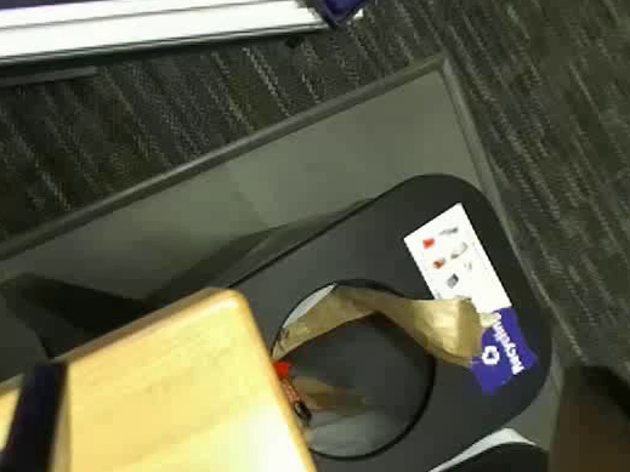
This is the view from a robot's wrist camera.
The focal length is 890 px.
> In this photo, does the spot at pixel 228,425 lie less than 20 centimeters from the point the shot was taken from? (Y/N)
N
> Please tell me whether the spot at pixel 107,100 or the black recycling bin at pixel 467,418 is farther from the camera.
the spot at pixel 107,100
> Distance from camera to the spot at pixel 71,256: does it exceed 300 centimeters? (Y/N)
N
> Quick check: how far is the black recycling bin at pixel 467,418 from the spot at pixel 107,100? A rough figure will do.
approx. 78 centimeters
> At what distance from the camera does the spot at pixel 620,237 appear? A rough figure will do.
approx. 188 centimeters
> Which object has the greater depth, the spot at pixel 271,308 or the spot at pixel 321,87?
the spot at pixel 321,87
